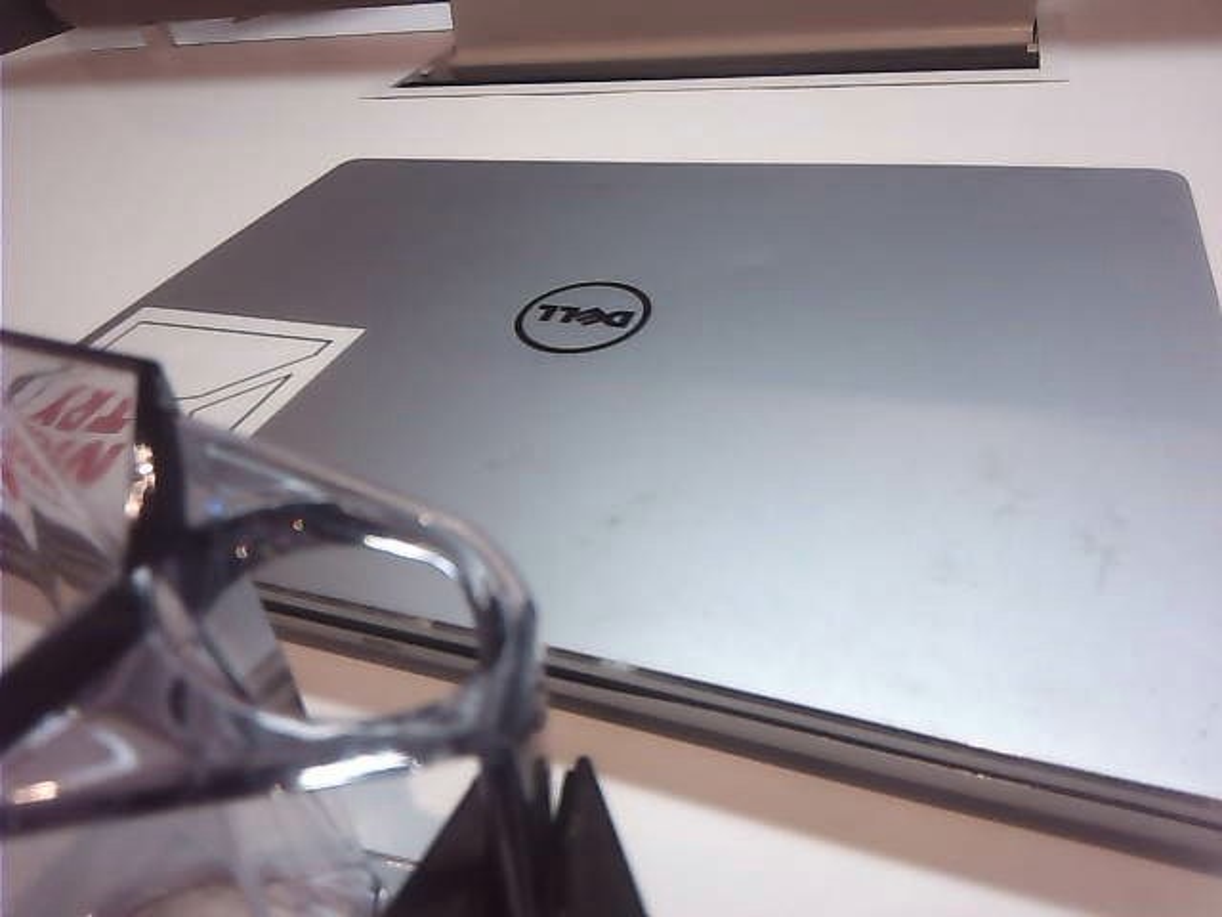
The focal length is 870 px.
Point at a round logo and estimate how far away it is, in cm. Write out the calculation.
Pixel: (600, 314)
Edges: (518, 317), (648, 317)
Size in the image = 648 − 518 = 130 px
Actual size ≈ 3.9 cm
Depth = focal length × actual size ÷ size in the image = 870 × 3.9 ÷ 130 = 26.1 cm
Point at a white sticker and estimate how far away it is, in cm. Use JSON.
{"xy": [235, 367], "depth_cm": 25.3}
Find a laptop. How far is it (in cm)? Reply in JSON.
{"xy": [837, 453], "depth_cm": 19.2}
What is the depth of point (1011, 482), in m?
0.18
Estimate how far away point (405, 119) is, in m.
0.50
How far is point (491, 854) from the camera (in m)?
0.08
